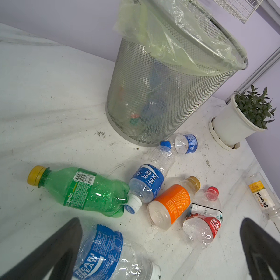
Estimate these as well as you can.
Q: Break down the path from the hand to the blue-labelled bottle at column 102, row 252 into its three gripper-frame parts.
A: 3.3 inches to the left, 5.8 inches down and 2.8 inches forward.
